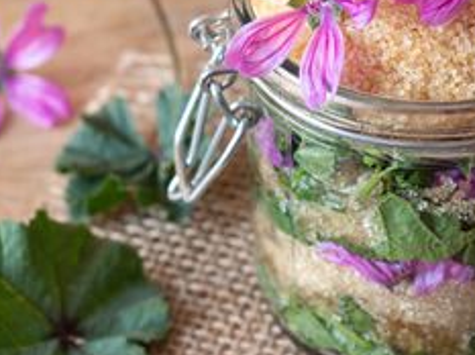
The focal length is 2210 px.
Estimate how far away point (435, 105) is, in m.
0.454
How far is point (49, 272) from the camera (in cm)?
52.1
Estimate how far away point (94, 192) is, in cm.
54.7
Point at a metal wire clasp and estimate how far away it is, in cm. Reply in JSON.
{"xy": [200, 115], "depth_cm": 50.3}
